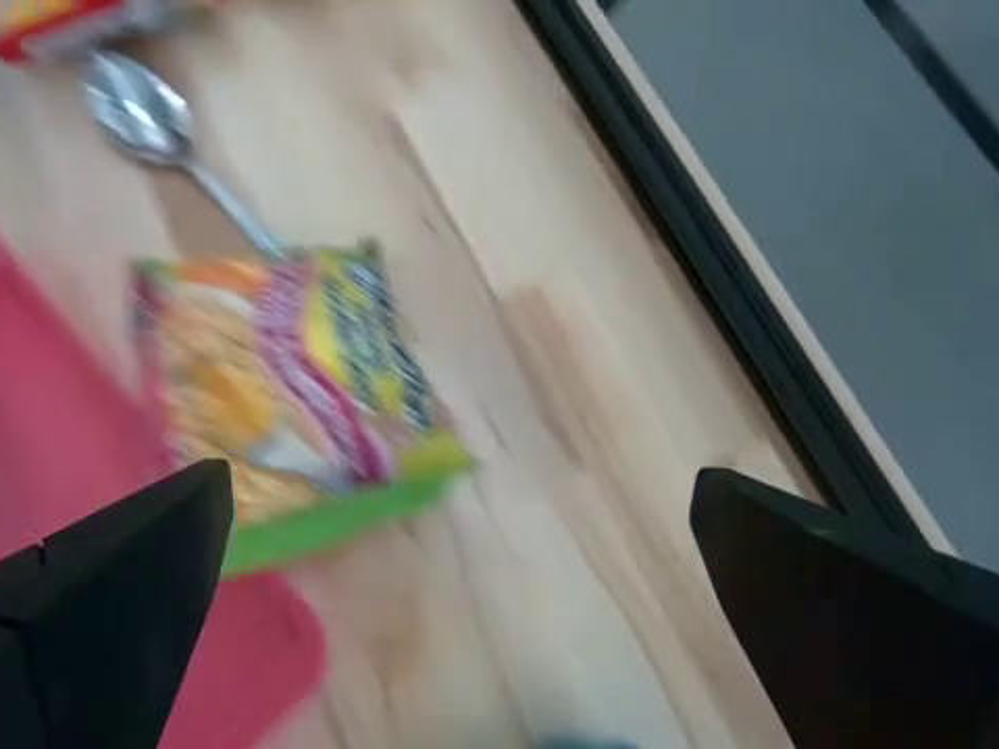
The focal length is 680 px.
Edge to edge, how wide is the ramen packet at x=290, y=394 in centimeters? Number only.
9.9
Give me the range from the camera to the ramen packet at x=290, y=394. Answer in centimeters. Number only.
24.2
